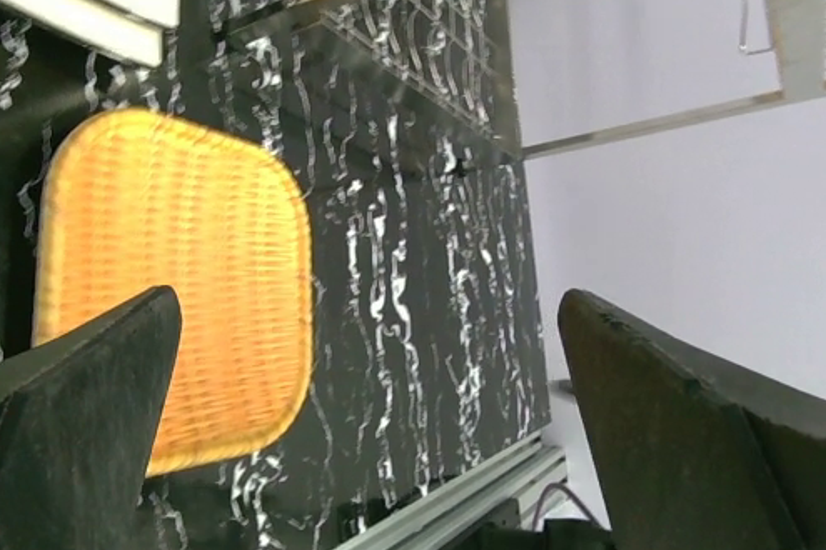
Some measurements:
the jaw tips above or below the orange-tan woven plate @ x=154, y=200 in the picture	below
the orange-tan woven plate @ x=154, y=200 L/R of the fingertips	left
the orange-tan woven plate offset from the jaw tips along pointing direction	17 centimeters
